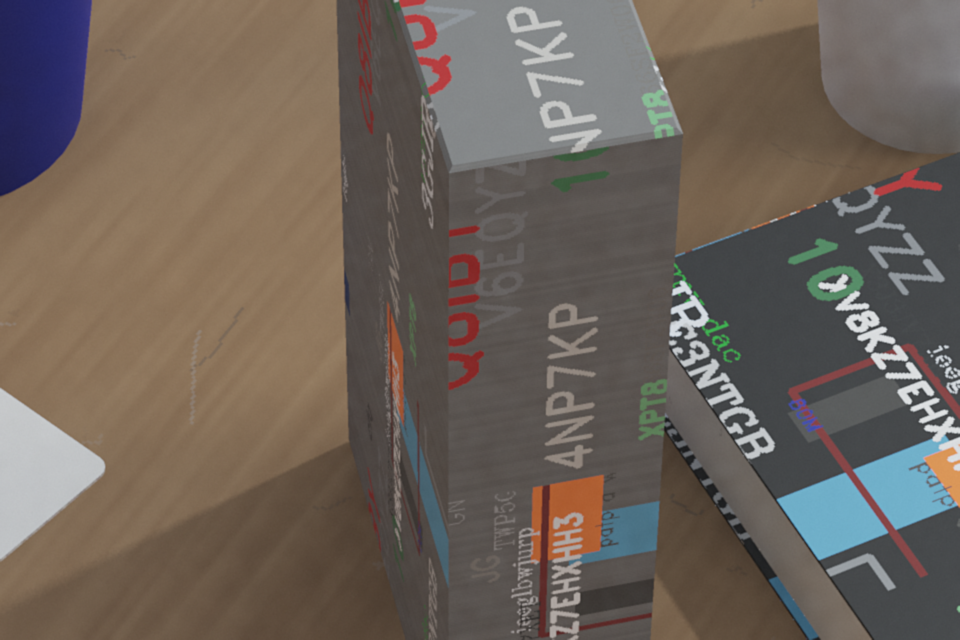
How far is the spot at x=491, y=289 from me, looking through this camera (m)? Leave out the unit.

0.649

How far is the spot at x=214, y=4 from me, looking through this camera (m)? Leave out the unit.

0.896

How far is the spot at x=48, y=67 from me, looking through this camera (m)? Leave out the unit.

0.833

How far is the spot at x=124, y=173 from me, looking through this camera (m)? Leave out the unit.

0.861

